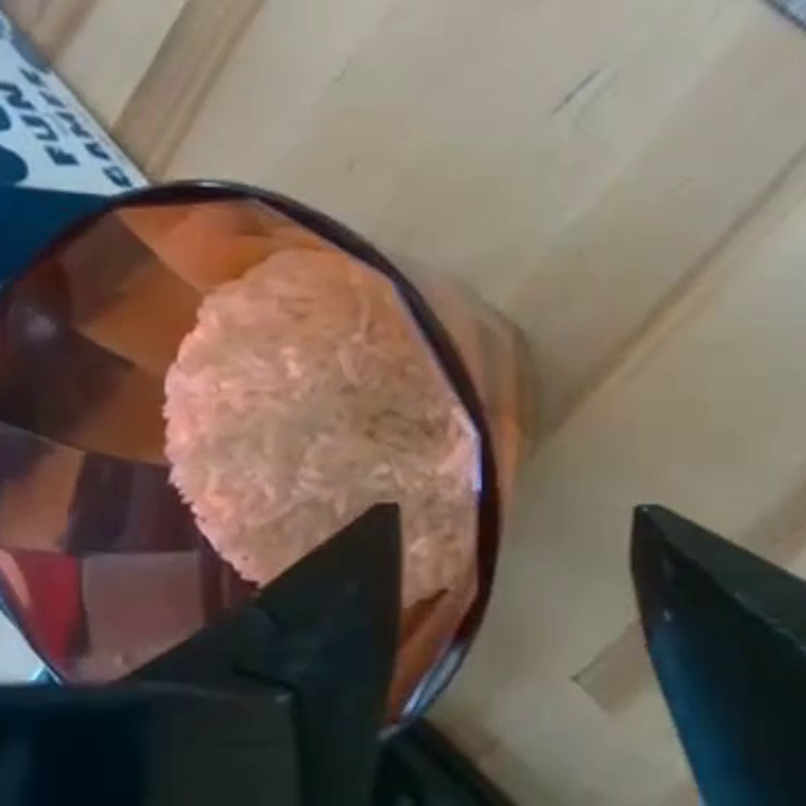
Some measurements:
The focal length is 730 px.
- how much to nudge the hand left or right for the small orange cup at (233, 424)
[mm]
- Maybe 48 millimeters left.
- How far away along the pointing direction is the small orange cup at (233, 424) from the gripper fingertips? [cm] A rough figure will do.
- About 2 centimeters, forward only.
